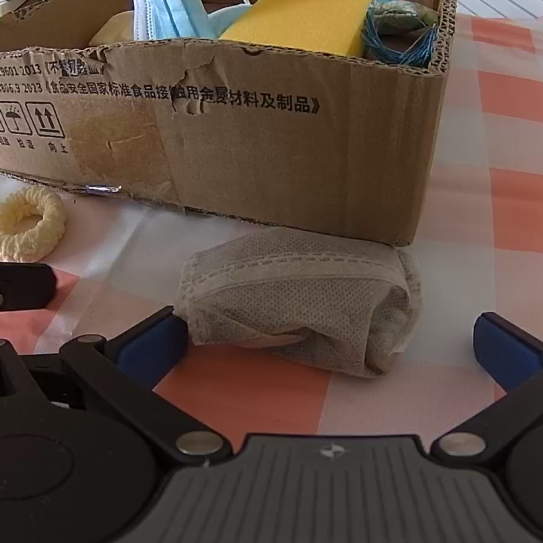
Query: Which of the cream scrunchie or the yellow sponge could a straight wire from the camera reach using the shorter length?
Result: the cream scrunchie
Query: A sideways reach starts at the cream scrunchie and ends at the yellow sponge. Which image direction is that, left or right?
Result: right
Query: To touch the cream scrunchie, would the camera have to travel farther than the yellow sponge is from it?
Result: no
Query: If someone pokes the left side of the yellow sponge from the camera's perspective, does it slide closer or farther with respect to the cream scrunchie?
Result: farther
